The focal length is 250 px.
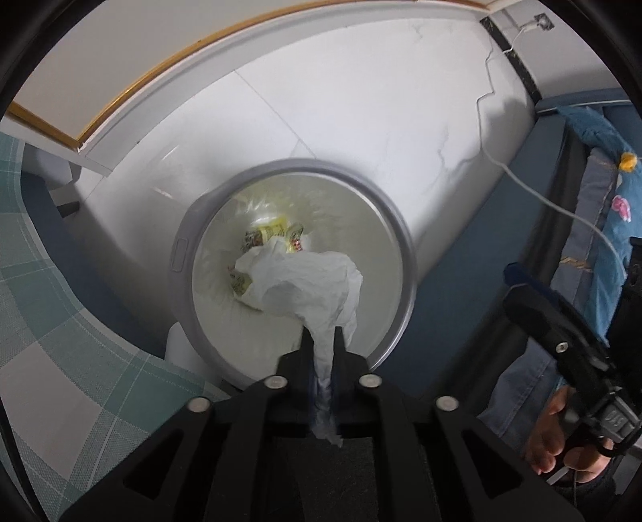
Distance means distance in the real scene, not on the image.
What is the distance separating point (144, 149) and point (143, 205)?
10.2cm

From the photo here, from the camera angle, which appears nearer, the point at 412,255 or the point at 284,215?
the point at 412,255

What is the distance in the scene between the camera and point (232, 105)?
1.127ft

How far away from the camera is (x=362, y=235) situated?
0.245 m

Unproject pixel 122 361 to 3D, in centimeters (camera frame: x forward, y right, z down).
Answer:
(15.8, -17.6, 7.8)

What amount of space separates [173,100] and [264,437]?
460mm

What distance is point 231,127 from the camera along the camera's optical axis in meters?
0.353

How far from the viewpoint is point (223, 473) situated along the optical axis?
4.0 cm

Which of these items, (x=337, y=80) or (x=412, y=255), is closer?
(x=412, y=255)

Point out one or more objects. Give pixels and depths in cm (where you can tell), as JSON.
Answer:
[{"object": "crumpled white tissue", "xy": [304, 281], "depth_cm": 11.5}, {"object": "green checked cloth", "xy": [48, 321]}, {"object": "white marble floor", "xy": [361, 120], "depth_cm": 42.1}, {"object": "white cable", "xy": [544, 200]}, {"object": "round grey-rimmed trash bin", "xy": [405, 249], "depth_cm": 21.3}]

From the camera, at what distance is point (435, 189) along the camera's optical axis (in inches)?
19.59

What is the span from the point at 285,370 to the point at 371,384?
0.105 ft

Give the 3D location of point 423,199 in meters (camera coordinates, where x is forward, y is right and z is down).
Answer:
(0.491, 0.227, -0.162)

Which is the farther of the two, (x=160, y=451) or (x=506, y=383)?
(x=506, y=383)

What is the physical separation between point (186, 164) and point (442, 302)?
503mm

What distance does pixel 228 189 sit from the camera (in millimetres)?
162

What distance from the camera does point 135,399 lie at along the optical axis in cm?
13.7

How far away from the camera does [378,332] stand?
0.765 ft
